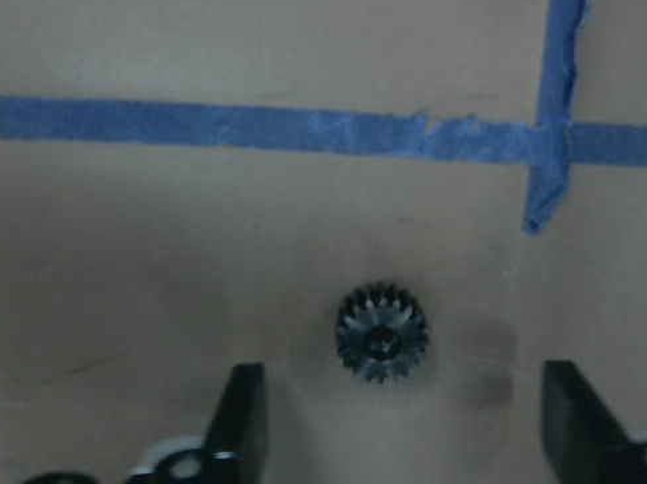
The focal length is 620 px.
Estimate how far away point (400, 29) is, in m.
0.14
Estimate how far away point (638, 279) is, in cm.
15.3
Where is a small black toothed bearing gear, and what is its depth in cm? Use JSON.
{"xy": [381, 330], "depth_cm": 14.8}
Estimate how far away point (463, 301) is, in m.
0.15
